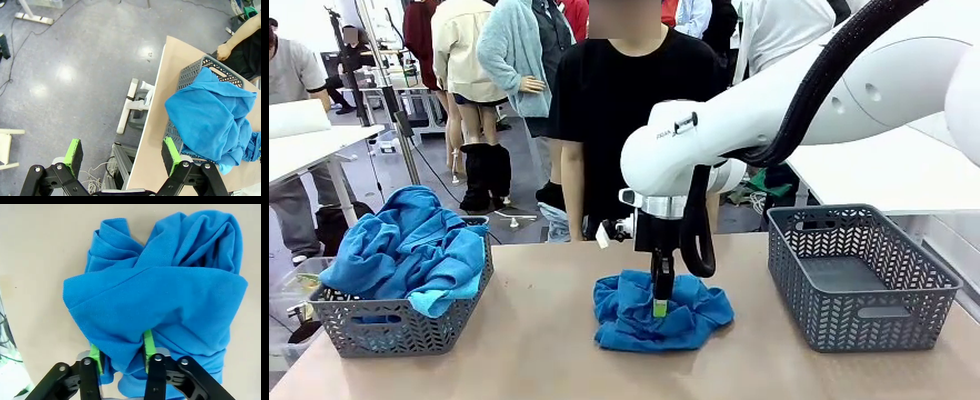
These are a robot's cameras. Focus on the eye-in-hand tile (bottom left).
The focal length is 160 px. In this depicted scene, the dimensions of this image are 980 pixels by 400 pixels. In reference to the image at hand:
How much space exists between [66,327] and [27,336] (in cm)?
9.5

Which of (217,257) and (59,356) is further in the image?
(59,356)

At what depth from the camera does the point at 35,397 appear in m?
0.072

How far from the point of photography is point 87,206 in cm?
16.4

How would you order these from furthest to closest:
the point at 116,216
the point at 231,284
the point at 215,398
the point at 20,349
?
the point at 20,349 → the point at 116,216 → the point at 231,284 → the point at 215,398

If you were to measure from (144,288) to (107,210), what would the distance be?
0.117 meters

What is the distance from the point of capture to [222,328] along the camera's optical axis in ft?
0.377

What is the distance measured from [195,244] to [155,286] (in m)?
0.062

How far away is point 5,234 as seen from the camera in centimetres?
18.7

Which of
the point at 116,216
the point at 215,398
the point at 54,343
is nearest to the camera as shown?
the point at 215,398

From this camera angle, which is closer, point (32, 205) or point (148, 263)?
point (148, 263)

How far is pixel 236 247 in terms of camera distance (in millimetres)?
117

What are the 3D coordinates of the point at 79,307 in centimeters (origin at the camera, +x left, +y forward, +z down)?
(3.5, 10.6, 0.4)

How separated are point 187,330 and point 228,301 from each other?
4.1 centimetres

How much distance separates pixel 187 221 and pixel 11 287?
274 mm

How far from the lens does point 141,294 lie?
0.110 m

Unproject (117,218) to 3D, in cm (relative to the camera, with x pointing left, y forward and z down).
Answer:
(1.3, 15.8, -9.1)

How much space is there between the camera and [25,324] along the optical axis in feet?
0.767

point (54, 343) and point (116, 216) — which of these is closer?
point (116, 216)

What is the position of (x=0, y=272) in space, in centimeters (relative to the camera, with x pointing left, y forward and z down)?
(22.8, 20.9, -5.4)

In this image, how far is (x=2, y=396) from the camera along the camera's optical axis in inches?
14.51

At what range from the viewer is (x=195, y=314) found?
115 mm

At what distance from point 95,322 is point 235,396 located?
314 mm
